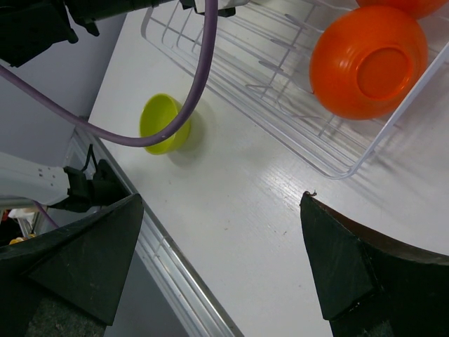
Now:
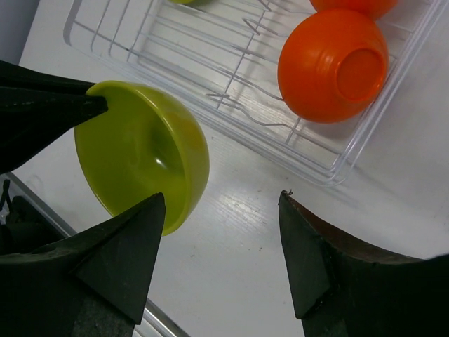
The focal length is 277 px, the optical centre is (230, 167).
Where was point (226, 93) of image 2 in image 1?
[270, 84]
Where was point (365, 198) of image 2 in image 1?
[393, 198]
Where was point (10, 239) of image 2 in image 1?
[91, 192]
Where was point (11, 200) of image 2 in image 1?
[97, 162]
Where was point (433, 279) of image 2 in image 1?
on the gripper
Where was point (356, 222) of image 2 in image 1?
[380, 222]
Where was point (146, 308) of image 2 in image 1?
[184, 268]
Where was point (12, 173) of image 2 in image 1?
[98, 141]
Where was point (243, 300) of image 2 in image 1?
[264, 277]
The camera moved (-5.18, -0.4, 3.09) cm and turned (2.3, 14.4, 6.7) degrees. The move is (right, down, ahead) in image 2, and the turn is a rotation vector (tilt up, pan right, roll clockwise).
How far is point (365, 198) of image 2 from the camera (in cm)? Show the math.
Match in image 1: (393, 198)
Lens distortion: small
Corrected for the turn = (393, 198) rotated by (-2.3, -14.4, -6.7) degrees = (313, 192)
Shift in x = 313 - 365 = -52 px
Pixels from centre = 313 - 230 = 83 px
Depth = (focal length * move right - pixels from centre * move ahead) / shift = (277 * (-5.18) - 83 * 3.09) / (-52) = (-1434.86 - 256.47) / (-52) = -1691.33 / (-52) = 32.5 cm
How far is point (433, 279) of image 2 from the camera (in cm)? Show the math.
Match in image 1: it moves with the camera, so can't triangulate
Depth ≈ 4.0 cm
